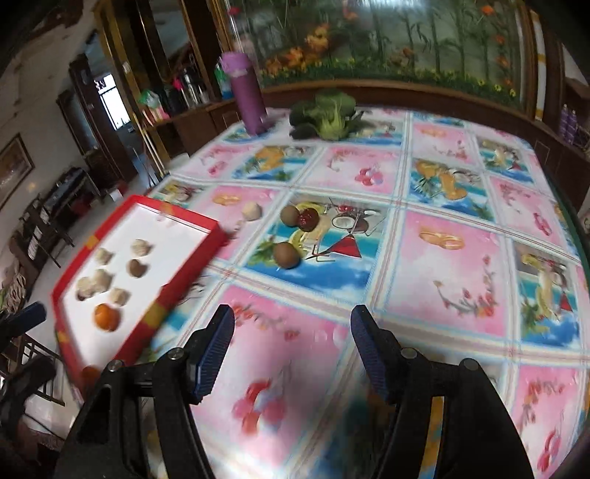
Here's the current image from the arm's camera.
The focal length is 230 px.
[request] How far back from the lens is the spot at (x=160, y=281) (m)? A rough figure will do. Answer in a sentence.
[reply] The spot at (x=160, y=281) lies at roughly 0.23 m from the camera.
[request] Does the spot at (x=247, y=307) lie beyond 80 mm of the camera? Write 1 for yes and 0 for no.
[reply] 1
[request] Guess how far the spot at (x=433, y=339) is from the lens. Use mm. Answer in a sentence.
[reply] The estimated depth of the spot at (x=433, y=339) from the camera is 141 mm.
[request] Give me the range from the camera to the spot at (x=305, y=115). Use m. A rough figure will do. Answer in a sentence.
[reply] The spot at (x=305, y=115) is at a depth of 0.35 m.
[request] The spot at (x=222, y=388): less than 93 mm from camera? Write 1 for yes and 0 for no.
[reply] 0
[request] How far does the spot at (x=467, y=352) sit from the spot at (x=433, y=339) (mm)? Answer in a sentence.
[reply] The spot at (x=467, y=352) lies at a distance from the spot at (x=433, y=339) of about 34 mm.
